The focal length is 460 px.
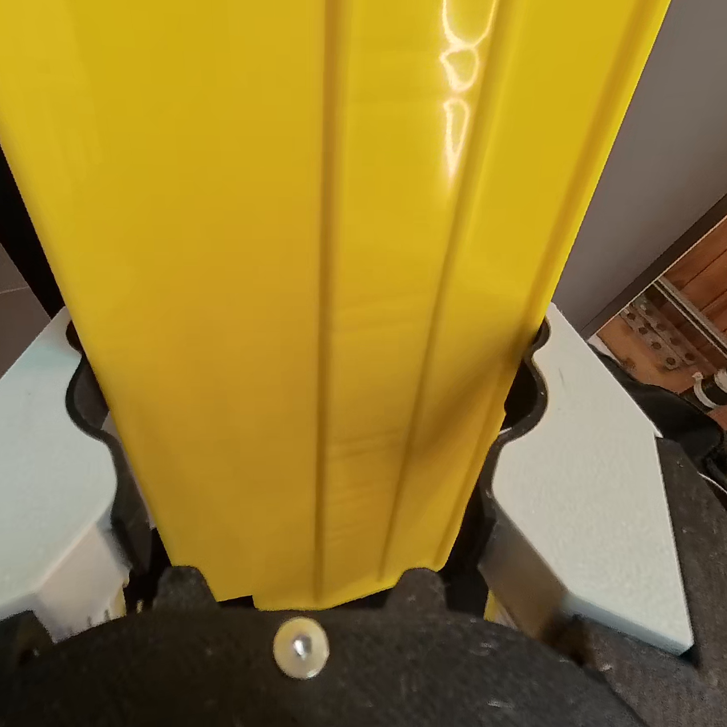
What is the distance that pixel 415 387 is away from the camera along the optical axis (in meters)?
0.115

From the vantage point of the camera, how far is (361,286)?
0.091 meters

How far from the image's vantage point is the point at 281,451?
11.6 centimetres

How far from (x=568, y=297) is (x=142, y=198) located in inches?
33.85

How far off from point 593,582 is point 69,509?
0.074 m

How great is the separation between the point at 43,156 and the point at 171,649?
2.66 inches

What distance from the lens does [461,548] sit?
23.0 cm

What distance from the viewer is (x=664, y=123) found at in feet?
1.705

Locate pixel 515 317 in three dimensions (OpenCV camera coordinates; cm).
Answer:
(3.4, -1.1, 11.2)

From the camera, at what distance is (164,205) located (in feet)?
0.228

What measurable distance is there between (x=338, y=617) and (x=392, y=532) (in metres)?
0.107

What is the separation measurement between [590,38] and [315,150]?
4.7cm

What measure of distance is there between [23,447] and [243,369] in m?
0.042

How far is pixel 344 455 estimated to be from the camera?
0.408 feet

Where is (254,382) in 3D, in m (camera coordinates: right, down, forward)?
(-0.025, 0.004, 0.099)

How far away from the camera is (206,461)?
0.112 meters

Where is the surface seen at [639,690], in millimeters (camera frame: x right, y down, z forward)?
(30, 35, 57)

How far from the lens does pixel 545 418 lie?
9.2 cm
